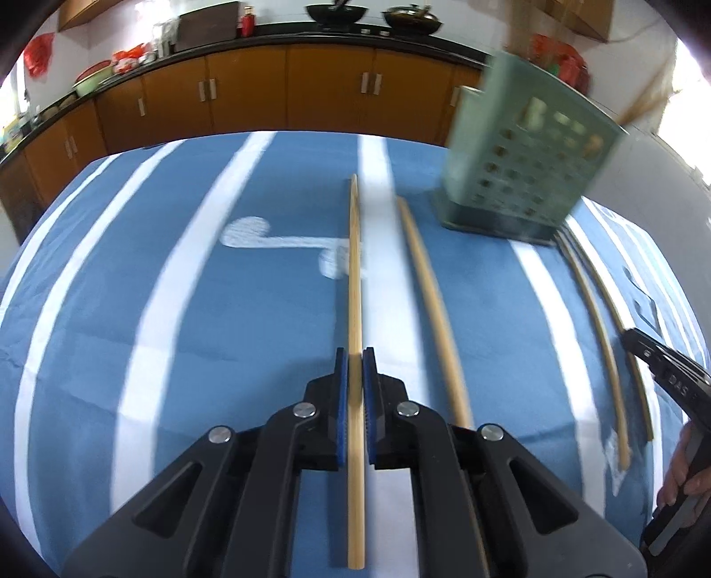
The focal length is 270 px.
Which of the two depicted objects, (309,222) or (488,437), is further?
(309,222)

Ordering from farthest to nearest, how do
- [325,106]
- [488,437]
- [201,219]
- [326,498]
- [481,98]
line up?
1. [325,106]
2. [201,219]
3. [481,98]
4. [326,498]
5. [488,437]

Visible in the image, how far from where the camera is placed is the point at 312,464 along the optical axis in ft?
0.209

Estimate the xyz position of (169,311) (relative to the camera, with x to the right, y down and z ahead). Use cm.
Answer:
(-10.9, 1.2, 13.3)

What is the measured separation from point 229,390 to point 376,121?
1.346m

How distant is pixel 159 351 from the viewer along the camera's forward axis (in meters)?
0.118

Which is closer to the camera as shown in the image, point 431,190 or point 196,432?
point 196,432

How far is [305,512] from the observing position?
0.279 feet

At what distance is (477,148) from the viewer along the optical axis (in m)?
0.151

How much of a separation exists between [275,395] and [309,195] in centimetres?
15.6

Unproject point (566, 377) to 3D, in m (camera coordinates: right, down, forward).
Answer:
(0.140, 0.058, 0.134)

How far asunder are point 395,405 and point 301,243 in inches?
4.91

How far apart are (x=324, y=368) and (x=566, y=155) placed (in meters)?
0.219

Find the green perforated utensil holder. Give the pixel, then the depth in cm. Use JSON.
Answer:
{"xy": [529, 168], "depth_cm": 15.4}

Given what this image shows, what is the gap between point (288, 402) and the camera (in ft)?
0.378

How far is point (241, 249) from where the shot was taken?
0.168 meters

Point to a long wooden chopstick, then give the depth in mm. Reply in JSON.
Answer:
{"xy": [354, 266], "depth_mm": 163}

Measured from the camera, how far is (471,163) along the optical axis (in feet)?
0.528

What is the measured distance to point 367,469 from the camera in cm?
10.0
